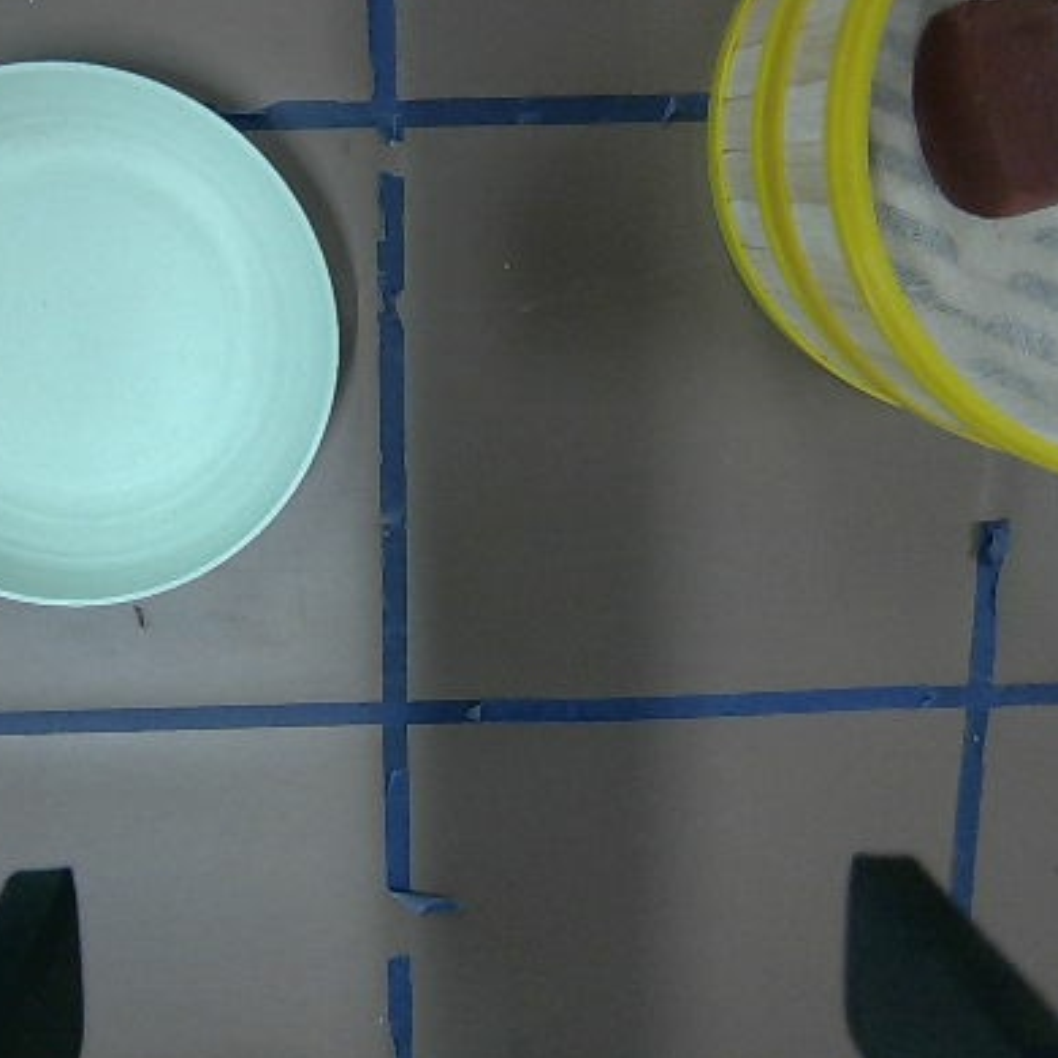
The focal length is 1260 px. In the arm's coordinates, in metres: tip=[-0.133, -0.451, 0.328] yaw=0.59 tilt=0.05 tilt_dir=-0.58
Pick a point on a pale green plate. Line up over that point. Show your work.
Pale green plate: pixel (63, 318)
Where the gripper would land: (377, 454)
Gap right in the picture ≈ -0.119 m
Gap up in the picture ≈ 0.057 m
Picture right, in the arm's axes = (cos(yaw), sin(yaw)) = (cos(0.59), sin(0.59)) = (0.831, 0.556)
Picture up, in the arm's axes = (-sin(yaw), cos(yaw)) = (-0.556, 0.831)
Move = gap right × picture right + gap up × picture up = -0.119 × (0.831, 0.556) + 0.057 × (-0.556, 0.831) = (-0.131, -0.019) m
New position = tip + move = (-0.133, -0.451) + (-0.131, -0.019) = (-0.264, -0.470) m
Distance to move = √((-0.131)² + (-0.019)²) = 0.132 m
Lined up already (within 0.02 m)? 0.132 ≥ 0.02, so no
